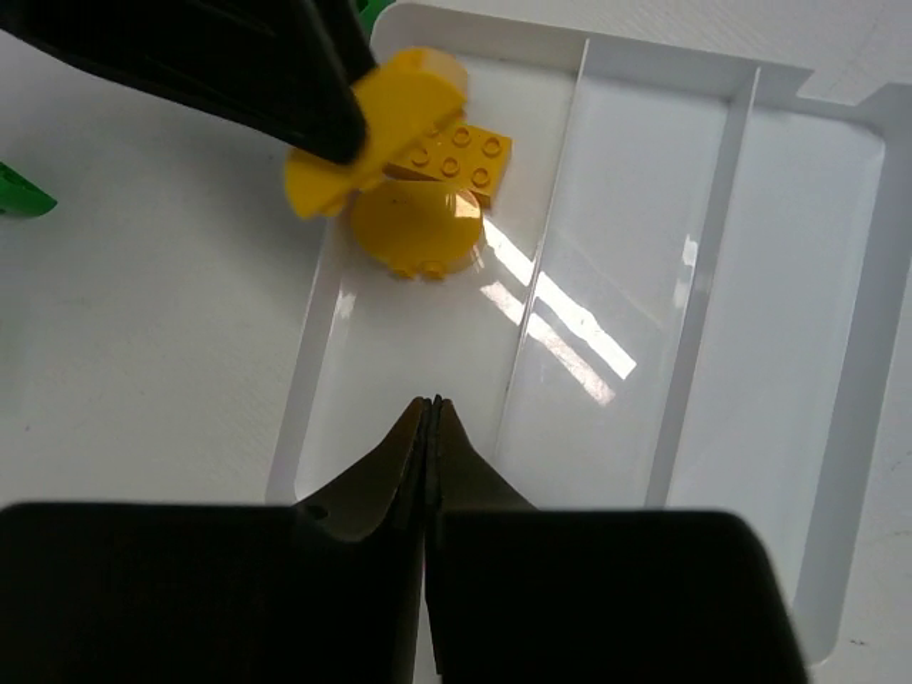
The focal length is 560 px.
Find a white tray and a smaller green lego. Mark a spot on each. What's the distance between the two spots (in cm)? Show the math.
White tray: at (666, 334), depth: about 28.4 cm
Smaller green lego: at (23, 198), depth: about 30.4 cm
Difference in the image plane: about 35.4 cm
Depth difference = 30.4 - 28.4 = 2.0 cm
Total distance = sqrt(difference in the image plane^2 + depth difference^2) = sqrt(35.4^2 + 2.0^2) = 35.5 cm
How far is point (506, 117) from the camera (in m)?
0.298
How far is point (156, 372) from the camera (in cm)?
31.0
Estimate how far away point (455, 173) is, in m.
0.277
